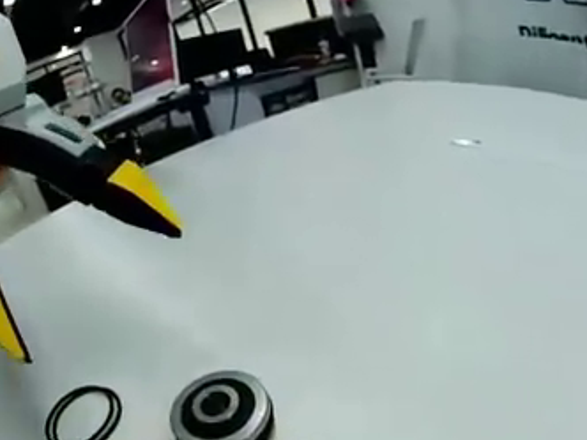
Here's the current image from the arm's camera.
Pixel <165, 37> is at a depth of 0.64 m.
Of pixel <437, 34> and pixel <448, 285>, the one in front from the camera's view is pixel <448, 285>.
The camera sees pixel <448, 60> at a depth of 1.83 m.
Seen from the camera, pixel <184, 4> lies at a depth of 3.92 m.
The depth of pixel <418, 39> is 1.94 m.
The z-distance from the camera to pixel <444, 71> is 1.87 m.
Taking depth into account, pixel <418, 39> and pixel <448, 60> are 0.24 m apart.
